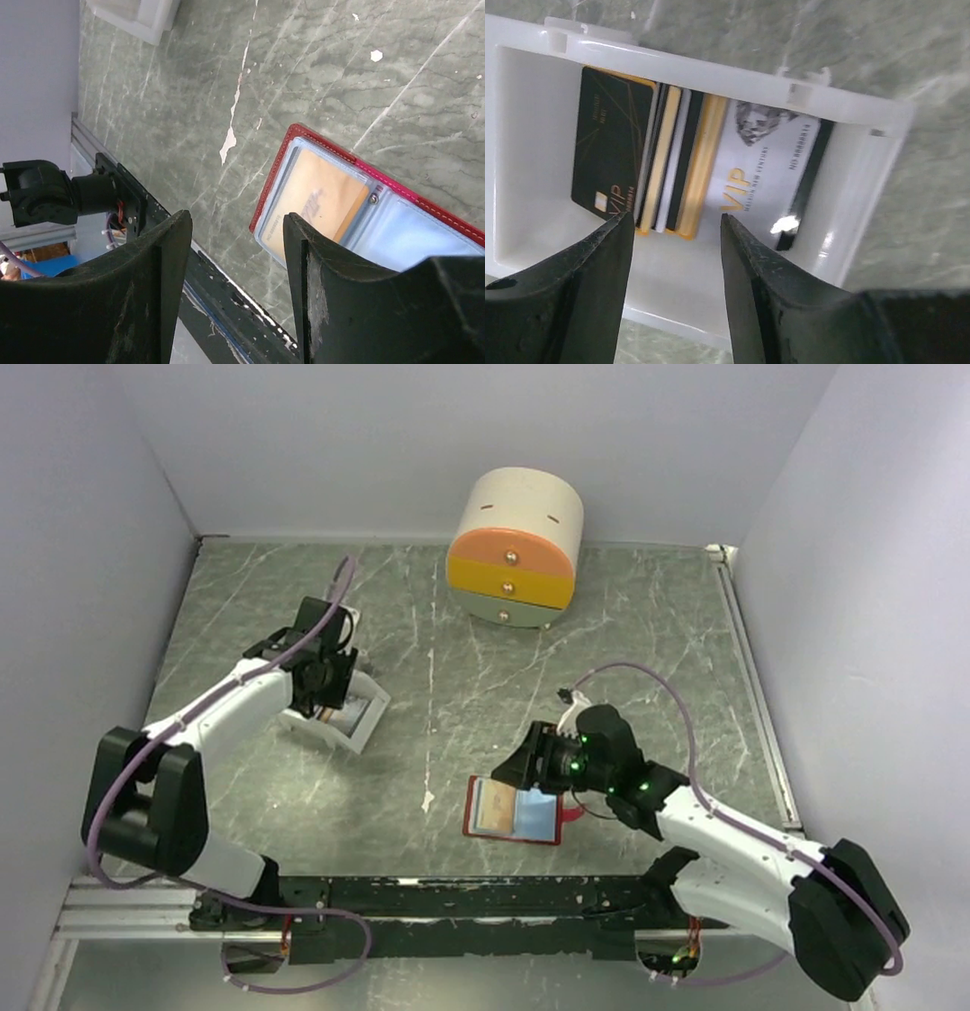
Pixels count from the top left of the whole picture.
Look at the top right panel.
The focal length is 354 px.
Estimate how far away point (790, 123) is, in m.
0.181
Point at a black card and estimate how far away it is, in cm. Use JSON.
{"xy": [610, 148], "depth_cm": 20.1}
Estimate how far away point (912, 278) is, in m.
0.213
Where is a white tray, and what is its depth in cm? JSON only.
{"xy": [512, 139], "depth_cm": 15.5}
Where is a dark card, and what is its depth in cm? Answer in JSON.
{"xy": [809, 184], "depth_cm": 19.4}
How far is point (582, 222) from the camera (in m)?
0.216
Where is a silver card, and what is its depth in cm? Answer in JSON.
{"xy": [764, 176], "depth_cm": 19.2}
